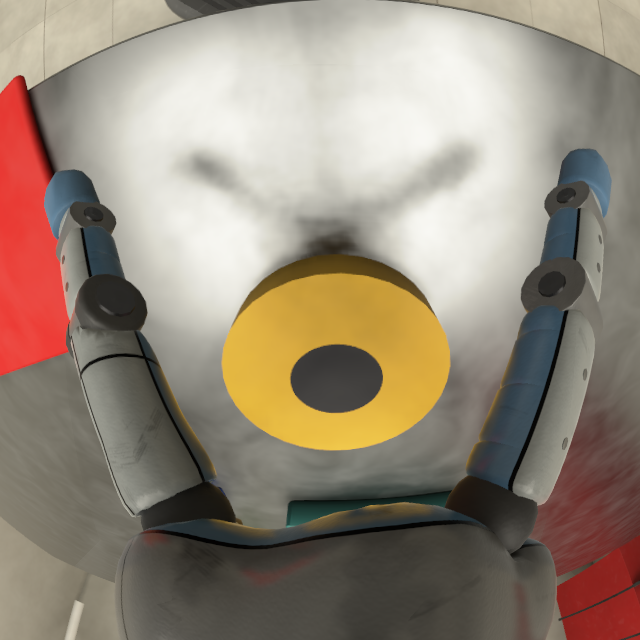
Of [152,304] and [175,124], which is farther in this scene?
[152,304]

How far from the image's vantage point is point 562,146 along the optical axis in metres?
0.10

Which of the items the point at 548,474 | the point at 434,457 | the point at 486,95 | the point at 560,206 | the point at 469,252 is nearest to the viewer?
the point at 548,474

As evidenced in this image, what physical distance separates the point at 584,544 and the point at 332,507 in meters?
0.74

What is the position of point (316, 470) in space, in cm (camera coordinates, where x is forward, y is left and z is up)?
(20.8, 0.2, -10.4)

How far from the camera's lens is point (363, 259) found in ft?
0.42

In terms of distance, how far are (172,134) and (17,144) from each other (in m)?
0.09

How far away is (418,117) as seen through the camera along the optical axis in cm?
10.0

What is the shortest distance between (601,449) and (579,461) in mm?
28

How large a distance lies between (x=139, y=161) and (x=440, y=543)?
0.484 ft

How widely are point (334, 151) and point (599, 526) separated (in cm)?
77.0

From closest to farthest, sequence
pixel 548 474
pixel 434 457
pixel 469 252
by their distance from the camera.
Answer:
pixel 548 474 < pixel 469 252 < pixel 434 457

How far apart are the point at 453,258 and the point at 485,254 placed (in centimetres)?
1.5

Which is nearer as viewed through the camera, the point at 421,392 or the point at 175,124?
the point at 175,124

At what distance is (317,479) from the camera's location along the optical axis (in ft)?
0.70

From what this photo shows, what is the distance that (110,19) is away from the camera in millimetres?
509

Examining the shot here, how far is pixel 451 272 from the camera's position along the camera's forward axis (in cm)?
13.2

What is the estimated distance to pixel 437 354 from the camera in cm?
13.0

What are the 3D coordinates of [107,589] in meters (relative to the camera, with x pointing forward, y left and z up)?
(1.489, 1.618, -2.052)

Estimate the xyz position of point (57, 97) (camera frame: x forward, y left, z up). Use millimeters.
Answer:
(88, 118, 100)

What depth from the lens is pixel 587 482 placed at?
0.25 meters

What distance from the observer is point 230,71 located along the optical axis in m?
0.09

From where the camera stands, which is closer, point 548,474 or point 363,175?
point 548,474
